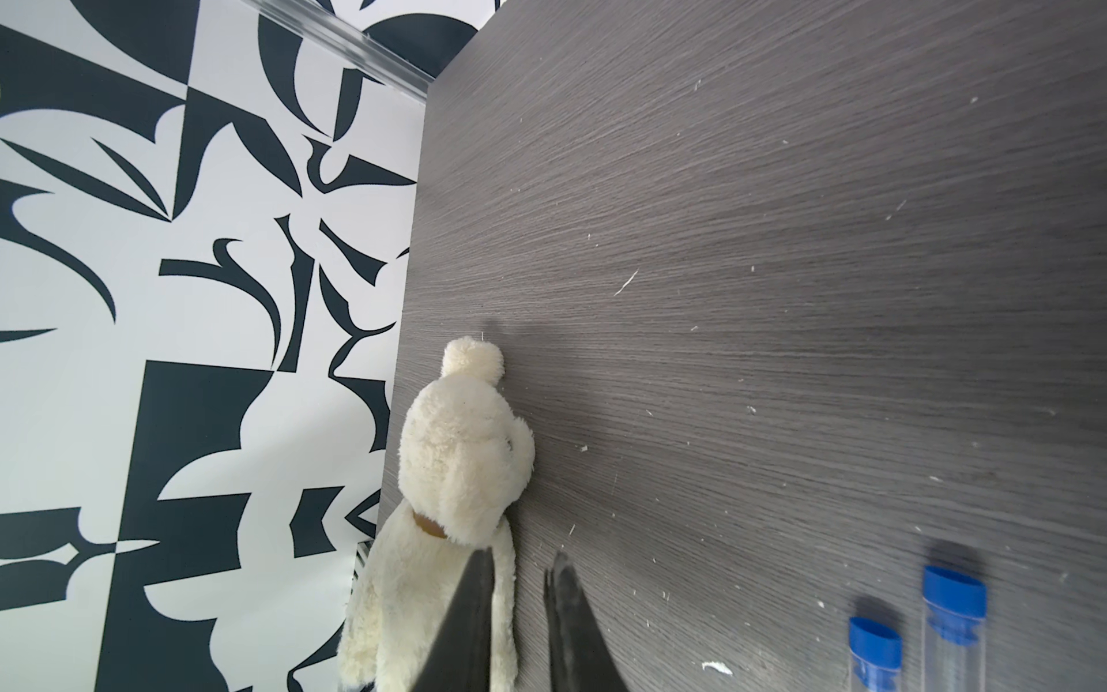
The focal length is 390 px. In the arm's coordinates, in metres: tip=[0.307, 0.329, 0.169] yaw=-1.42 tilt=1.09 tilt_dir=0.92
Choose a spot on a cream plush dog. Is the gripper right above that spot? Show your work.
Cream plush dog: pixel (467, 445)
Spot straight below the gripper: (536, 570)
Offset right in the picture ≈ -0.161 m
Offset up in the picture ≈ 0.027 m
Picture right, in the arm's axes = (cos(yaw), sin(yaw)) = (cos(-1.42), sin(-1.42)) = (0.150, -0.989)
Picture up, in the arm's axes = (-sin(yaw), cos(yaw)) = (0.989, 0.150)
Move = offset right × picture right + offset up × picture up = -0.161 × (0.150, -0.989) + 0.027 × (0.989, 0.150) = (0.003, 0.163) m
Goal = tip + move = (0.307, 0.329) + (0.003, 0.163) = (0.310, 0.492) m
Length of the move = √(0.003² + 0.163²) = 0.163 m
Lined up (within 0.02 m)? 0.163 ≥ 0.02, so no
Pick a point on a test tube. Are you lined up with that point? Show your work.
Test tube: pixel (874, 640)
Spot straight below the gripper: (536, 570)
Offset right in the picture ≈ 0.027 m
Offset up in the picture ≈ -0.040 m
Picture right, in the arm's axes = (cos(yaw), sin(yaw)) = (cos(-1.42), sin(-1.42)) = (0.150, -0.989)
Picture up, in the arm's axes = (-sin(yaw), cos(yaw)) = (0.989, 0.150)
Move = offset right × picture right + offset up × picture up = 0.027 × (0.150, -0.989) + (-0.040) × (0.989, 0.150) = (-0.036, -0.033) m
Goal = tip + move = (0.307, 0.329) + (-0.036, -0.033) = (0.271, 0.296) m
Length of the move = √((-0.036)² + (-0.033)²) = 0.049 m
Lined up (within 0.02 m)? 0.049 ≥ 0.02, so no
